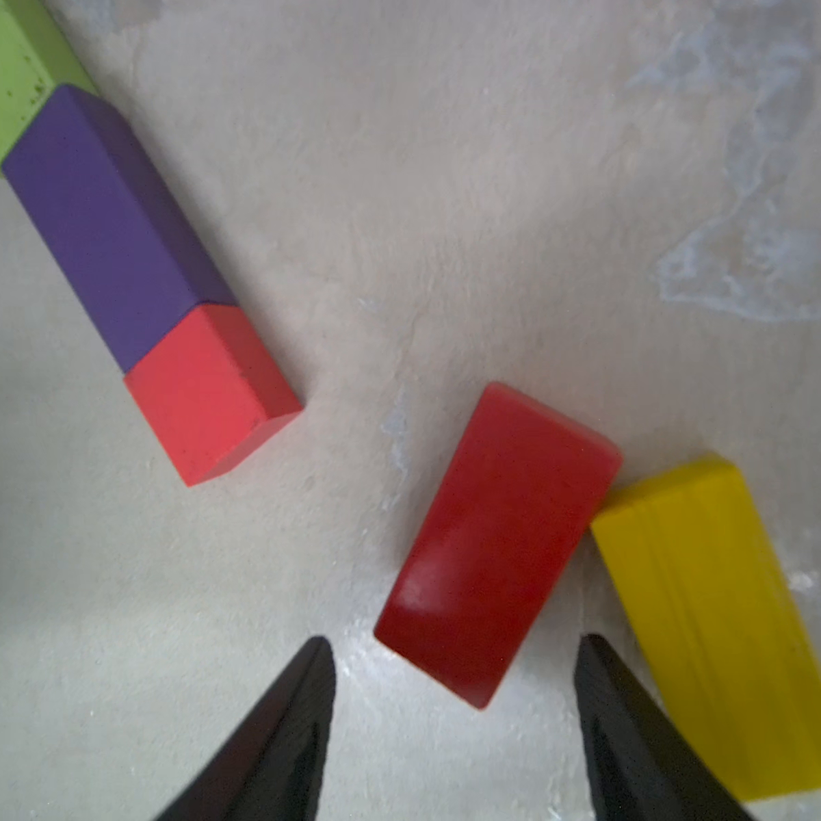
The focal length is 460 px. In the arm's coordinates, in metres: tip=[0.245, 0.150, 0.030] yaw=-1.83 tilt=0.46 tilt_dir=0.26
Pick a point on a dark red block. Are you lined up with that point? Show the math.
Dark red block: at (500, 541)
Spot straight below the gripper: (463, 655)
Offset right in the image ≈ 0.008 m
Offset up in the image ≈ 0.025 m
Image right, in the arm's axes = (cos(yaw), sin(yaw)) = (cos(-1.83), sin(-1.83)) = (-0.256, -0.967)
Image up, in the arm's axes = (-sin(yaw), cos(yaw)) = (0.967, -0.256)
Move = offset right * image right + offset up * image up = 0.008 * (-0.256, -0.967) + 0.025 * (0.967, -0.256) = (0.022, -0.014) m
Target = tip + move = (0.245, 0.150) + (0.022, -0.014) = (0.267, 0.136) m
Length of the move = sqrt(0.022^2 + (-0.014)^2) = 0.026 m
Lined up (within 0.02 m)? 0.026 >= 0.02, so no
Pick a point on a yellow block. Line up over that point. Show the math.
Yellow block: at (723, 624)
Spot straight below the gripper: (463, 655)
Offset right in the image ≈ 0.051 m
Offset up in the image ≈ 0.013 m
Image right, in the arm's axes = (cos(yaw), sin(yaw)) = (cos(-1.83), sin(-1.83)) = (-0.256, -0.967)
Image up, in the arm's axes = (-sin(yaw), cos(yaw)) = (0.967, -0.256)
Move = offset right * image right + offset up * image up = 0.051 * (-0.256, -0.967) + 0.013 * (0.967, -0.256) = (0.000, -0.053) m
Target = tip + move = (0.245, 0.150) + (0.000, -0.053) = (0.245, 0.097) m
Length of the move = sqrt(0.000^2 + (-0.053)^2) = 0.053 m
Lined up already (within 0.02 m)? 0.053 >= 0.02, so no
